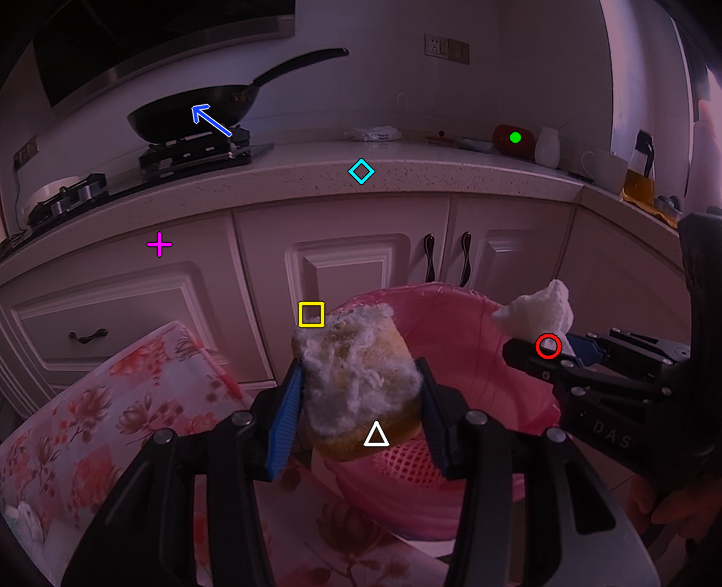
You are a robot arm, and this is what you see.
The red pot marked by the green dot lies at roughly 61 cm from the camera.
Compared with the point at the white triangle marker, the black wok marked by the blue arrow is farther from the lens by 25 cm.
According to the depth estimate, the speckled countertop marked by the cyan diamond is 29 cm from the camera.
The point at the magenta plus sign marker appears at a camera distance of 30 cm.
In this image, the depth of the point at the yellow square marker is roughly 42 cm.
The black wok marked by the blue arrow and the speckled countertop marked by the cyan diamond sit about 36 cm from each other.
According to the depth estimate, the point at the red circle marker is 14 cm from the camera.
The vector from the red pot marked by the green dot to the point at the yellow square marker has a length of 73 cm.
